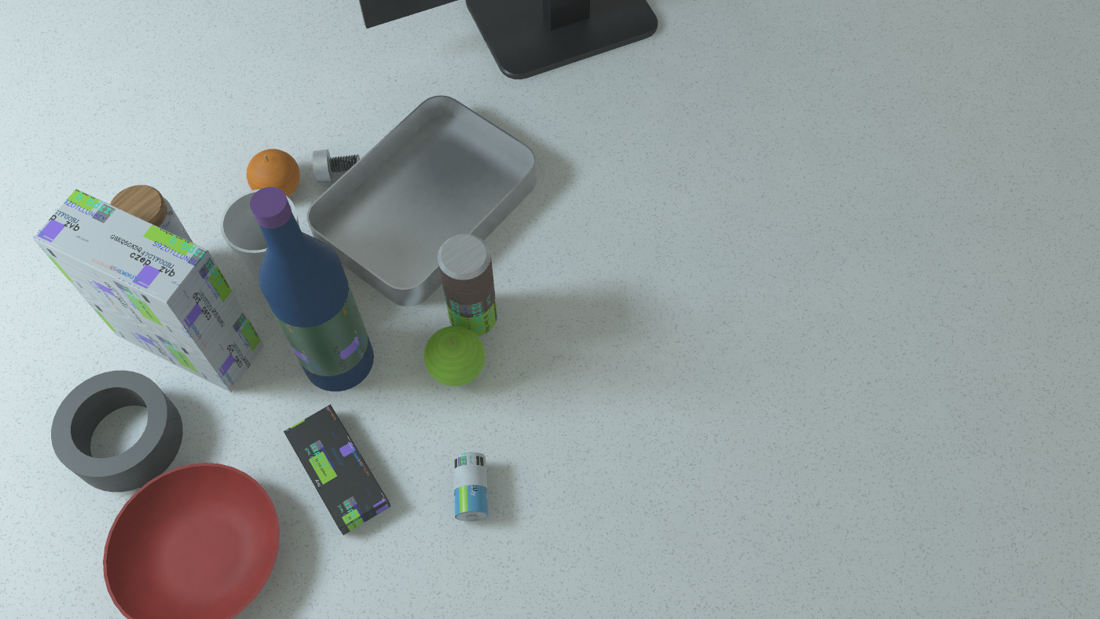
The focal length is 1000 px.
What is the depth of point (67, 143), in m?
1.222
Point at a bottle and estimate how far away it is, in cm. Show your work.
Position in the image: (310, 298)
Endpoints: (270, 306), (342, 270)
Size in the image = √((342 - 270)² + (306 - 270)²) = 80 px
True size ≈ 7.2 cm
Depth = focal length · true size / size in the image = 1000 · 7.2 / 80 = 90.0 cm
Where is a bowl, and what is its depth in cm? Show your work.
Position in the image: (192, 545)
Endpoints: (106, 540), (279, 540)
Size in the image = 279 - 106 = 173 px
True size ≈ 16.5 cm
Depth = focal length · true size / size in the image = 1000 · 16.5 / 173 = 95.4 cm
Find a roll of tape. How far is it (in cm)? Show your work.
Position in the image: (98, 405)
Endpoints: (74, 389), (160, 474)
Size in the image = √((160 - 74)² + (474 - 389)²) = 121 px
True size ≈ 12.3 cm
Depth = focal length · true size / size in the image = 1000 · 12.3 / 121 = 101.7 cm
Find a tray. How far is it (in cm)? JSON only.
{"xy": [422, 196], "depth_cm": 117.8}
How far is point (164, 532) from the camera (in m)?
0.988
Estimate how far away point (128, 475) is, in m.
0.984
